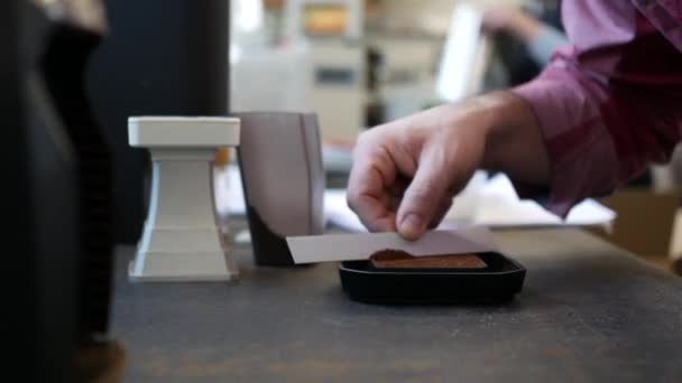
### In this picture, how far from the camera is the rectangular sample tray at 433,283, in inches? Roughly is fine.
28in

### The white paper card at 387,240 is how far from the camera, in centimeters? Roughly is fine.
78cm

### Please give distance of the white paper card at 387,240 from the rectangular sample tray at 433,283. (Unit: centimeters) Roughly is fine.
7cm

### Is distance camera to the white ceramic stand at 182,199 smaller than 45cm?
no

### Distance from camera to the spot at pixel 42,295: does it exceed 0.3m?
yes

